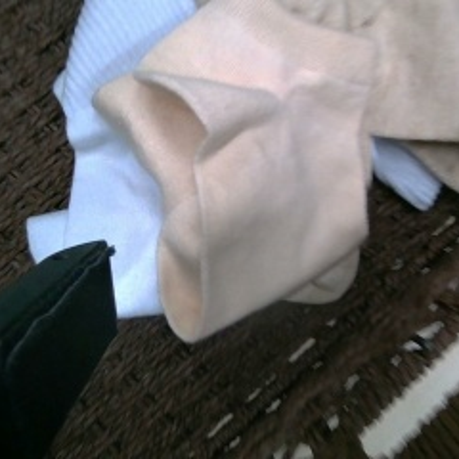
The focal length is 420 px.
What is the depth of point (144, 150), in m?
0.15
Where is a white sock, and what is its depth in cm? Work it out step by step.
Position in the image: (400, 171)
Edge pixels: (389, 185), (416, 158)
Size in pixels = √((416 - 389)² + (185 - 158)²) = 38 px
True size ≈ 1.8 cm
Distance from the camera = focal length × true size / size in pixels = 420 × 1.8 / 38 = 19.9 cm
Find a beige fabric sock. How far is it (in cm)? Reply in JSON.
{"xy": [238, 108], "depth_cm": 15.1}
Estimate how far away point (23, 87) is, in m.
0.18
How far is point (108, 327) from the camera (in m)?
0.09
